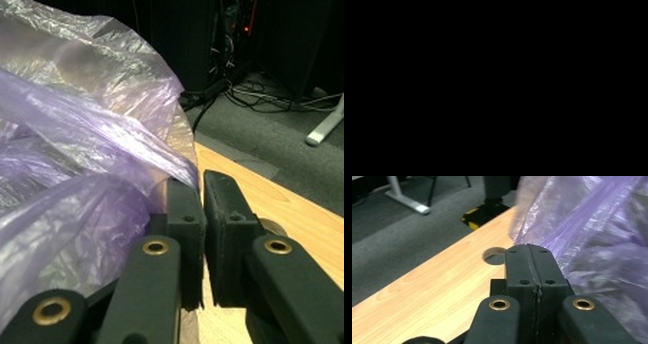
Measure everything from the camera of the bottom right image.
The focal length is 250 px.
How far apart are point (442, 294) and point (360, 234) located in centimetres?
150.0

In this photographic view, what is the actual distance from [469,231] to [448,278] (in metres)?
1.257

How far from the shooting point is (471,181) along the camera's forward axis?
7.157ft

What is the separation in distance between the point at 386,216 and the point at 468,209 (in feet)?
1.880

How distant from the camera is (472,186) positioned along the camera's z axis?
209.8 centimetres

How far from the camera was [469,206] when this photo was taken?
6.137 feet

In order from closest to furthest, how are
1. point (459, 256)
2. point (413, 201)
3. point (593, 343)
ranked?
point (593, 343)
point (459, 256)
point (413, 201)

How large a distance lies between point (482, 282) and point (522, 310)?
31.0 cm

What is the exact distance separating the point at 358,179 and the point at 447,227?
85.5 cm

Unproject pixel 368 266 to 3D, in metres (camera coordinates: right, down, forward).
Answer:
(-0.731, 0.039, 1.395)

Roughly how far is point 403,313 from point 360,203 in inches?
74.35

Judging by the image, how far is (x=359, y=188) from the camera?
193.2 cm

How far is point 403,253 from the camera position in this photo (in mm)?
1479

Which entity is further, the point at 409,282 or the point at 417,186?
the point at 417,186

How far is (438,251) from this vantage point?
1.483 meters

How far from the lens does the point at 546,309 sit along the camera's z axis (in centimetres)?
8.4

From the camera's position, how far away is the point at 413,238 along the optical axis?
1584 millimetres

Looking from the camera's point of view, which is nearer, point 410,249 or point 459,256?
point 459,256

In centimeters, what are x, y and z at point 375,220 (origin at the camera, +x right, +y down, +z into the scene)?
(-86.6, -27.8, 174.5)

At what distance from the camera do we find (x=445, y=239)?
1576 mm

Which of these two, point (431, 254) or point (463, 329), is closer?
point (463, 329)

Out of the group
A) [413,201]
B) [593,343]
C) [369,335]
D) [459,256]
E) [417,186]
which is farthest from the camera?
[417,186]

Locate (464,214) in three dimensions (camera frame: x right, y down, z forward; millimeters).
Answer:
(-249, -322, 1763)
